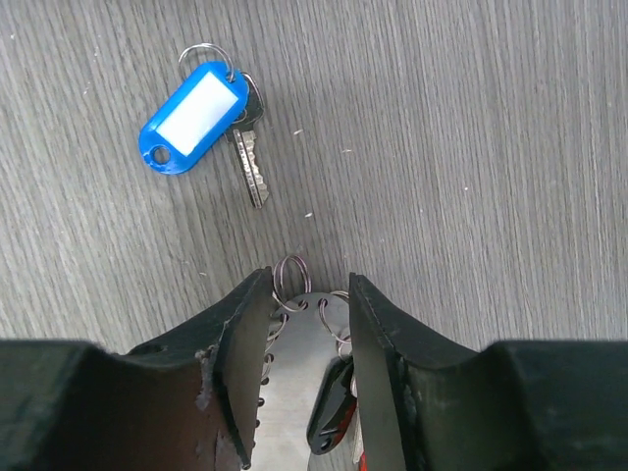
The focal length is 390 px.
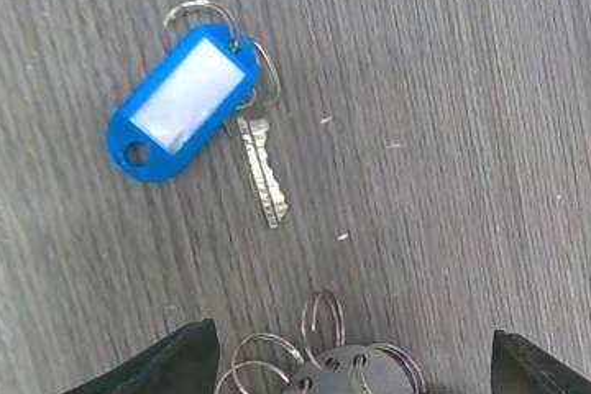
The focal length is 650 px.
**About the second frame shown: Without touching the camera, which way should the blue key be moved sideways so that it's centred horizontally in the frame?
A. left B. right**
B. right

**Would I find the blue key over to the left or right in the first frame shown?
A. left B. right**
A. left

